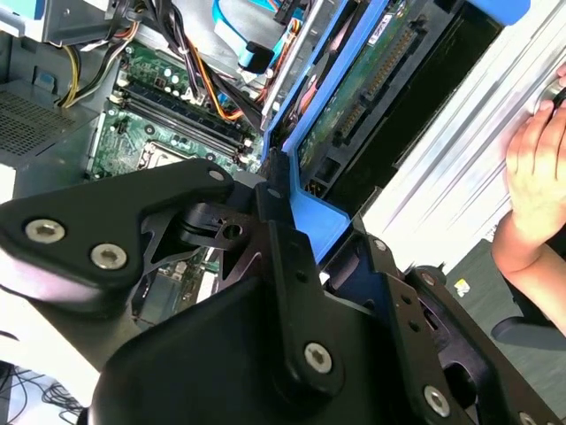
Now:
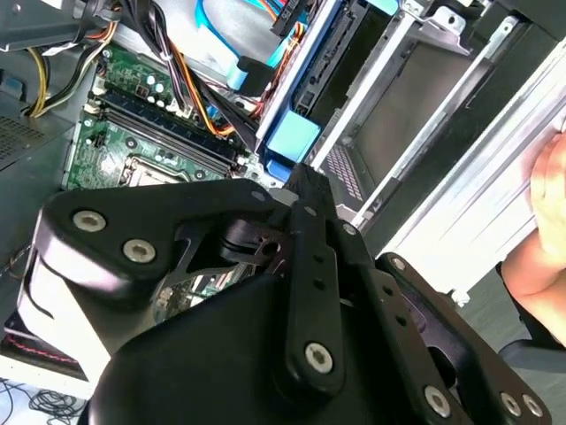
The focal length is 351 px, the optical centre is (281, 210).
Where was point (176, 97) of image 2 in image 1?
[191, 87]
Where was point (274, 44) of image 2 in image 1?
[275, 39]
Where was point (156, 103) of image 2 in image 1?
[172, 92]
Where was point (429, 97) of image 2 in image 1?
hidden
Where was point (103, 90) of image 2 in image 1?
[127, 82]
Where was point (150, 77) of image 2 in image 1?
[167, 70]
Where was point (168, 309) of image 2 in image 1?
[183, 282]
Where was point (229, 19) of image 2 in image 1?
[236, 18]
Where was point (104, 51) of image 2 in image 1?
[127, 48]
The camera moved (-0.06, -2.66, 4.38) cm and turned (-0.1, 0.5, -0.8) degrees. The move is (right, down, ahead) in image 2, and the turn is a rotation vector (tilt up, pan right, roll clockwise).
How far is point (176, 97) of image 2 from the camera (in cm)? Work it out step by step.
In image 1: (191, 87)
Lens distortion: small
With the camera's turn undone = (191, 87) rotated by (0.1, -0.5, 0.8) degrees = (189, 85)
Shift in x = 189 - 176 = 13 px
Pixels from centre = 189 - 281 = -92 px
Depth = (focal length * move right - pixels from centre * move ahead) / shift = (351 * (-0.06) - (-92) * 4.38) / 13 = (-21.06 - (-402.96)) / 13 = 381.9 / 13 = 29.4 cm
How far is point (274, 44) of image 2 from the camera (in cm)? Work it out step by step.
In image 1: (275, 39)
Lens distortion: small
With the camera's turn undone = (275, 39) rotated by (0.1, -0.5, 0.8) degrees = (274, 38)
Shift in y = 38 - 44 = -6 px, too small to triangulate
Depth by eye ~ 32.3 cm
